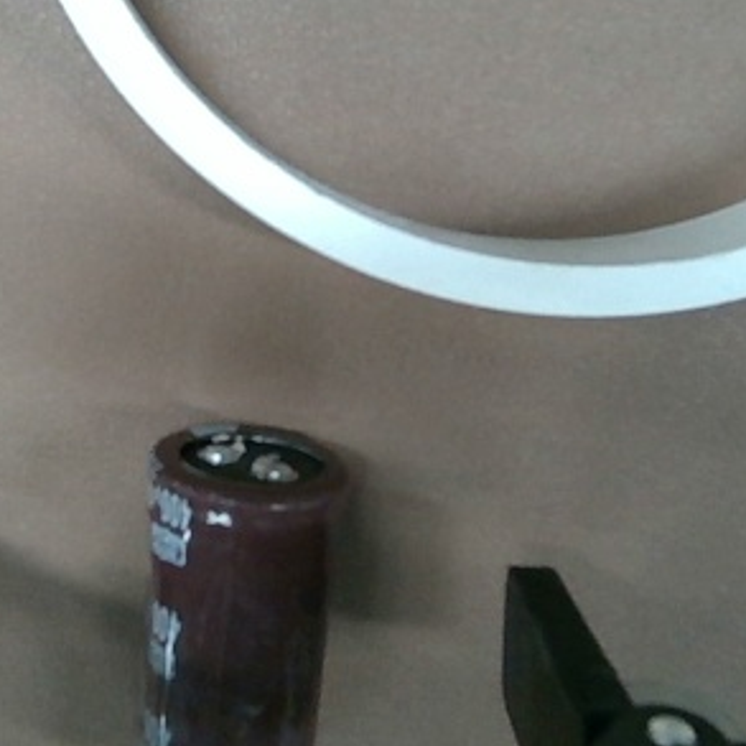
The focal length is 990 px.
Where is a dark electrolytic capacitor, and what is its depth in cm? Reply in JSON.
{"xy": [248, 497], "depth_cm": 13.4}
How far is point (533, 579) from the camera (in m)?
0.144
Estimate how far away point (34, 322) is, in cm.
15.7
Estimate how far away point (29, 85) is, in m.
0.152
